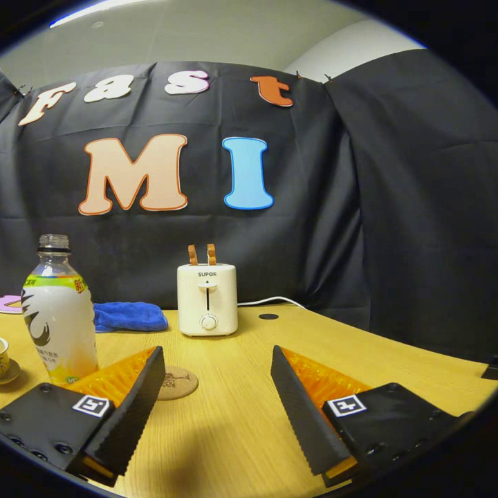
Operator: Is the white toaster wider than a width of 10 inches? Return a boolean.
Robot: False
Operator: Compared with the white toaster, which side is the blue cloth at 117,315 on in the image, left or right?
Robot: left
Operator: The bottle is where the white toaster has to end up. Which way does it move, left or right?
Robot: left
